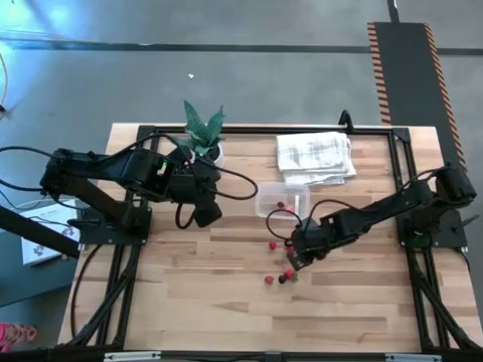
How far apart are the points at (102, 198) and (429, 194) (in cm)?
76.9
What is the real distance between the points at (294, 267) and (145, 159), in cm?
49.1
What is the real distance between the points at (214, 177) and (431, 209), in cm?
55.3
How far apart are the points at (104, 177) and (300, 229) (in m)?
0.45
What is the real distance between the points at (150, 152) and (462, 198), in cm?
63.1
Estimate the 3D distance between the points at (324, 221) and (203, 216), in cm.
29.7
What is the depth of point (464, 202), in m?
0.66
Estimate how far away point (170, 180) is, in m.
0.59
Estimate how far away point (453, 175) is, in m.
0.68
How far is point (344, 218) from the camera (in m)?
0.75
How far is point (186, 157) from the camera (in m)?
0.72
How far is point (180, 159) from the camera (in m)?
0.72
